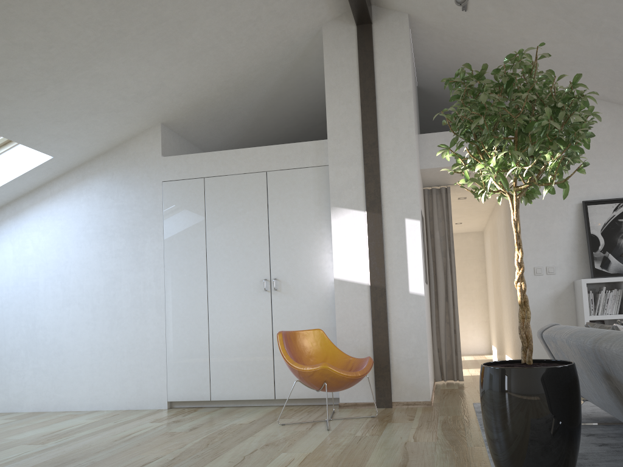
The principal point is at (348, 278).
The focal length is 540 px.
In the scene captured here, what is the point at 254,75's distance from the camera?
17.5ft

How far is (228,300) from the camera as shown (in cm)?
520

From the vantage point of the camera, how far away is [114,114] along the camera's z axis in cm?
498

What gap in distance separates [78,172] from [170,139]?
3.25 feet

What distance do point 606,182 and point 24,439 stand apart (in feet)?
18.2

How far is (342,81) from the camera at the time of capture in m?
4.98

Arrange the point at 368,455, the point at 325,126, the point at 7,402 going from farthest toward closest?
the point at 325,126
the point at 7,402
the point at 368,455

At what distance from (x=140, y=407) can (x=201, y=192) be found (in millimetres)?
2194

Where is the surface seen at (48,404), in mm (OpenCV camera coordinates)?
(-3033, 1276, 5451)

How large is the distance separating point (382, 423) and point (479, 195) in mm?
2049

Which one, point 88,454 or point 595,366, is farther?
point 88,454

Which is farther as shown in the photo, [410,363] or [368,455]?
[410,363]

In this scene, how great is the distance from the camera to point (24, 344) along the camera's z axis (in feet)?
18.2

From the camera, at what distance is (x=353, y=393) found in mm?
4780

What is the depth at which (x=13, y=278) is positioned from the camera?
18.4 ft

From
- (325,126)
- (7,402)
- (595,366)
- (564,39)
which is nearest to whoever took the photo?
(595,366)

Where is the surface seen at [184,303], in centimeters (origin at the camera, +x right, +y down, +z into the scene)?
(-160, 24, 528)

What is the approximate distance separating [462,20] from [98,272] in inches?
166

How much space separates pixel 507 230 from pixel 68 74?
481 centimetres

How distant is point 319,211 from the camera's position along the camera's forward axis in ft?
16.7

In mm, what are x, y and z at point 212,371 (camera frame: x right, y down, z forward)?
(-1314, 893, 5184)

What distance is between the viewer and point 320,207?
509 centimetres
